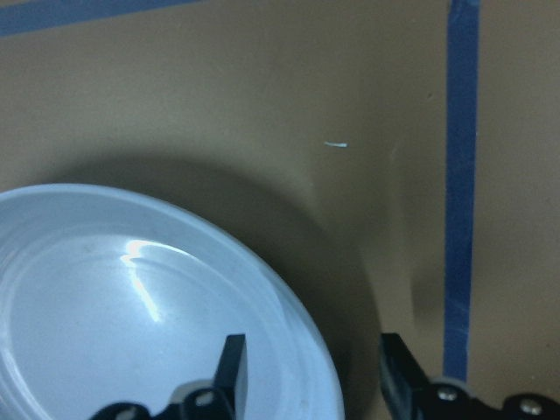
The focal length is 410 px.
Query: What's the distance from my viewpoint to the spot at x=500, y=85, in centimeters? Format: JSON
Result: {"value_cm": 13.6}
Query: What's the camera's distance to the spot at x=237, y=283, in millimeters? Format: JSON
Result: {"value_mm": 170}
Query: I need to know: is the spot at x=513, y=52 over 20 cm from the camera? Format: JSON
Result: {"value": false}
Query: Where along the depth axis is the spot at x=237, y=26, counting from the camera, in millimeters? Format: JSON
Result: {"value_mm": 143}
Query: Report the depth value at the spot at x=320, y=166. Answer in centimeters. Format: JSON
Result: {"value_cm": 15.4}
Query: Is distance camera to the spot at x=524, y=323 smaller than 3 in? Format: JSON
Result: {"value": false}
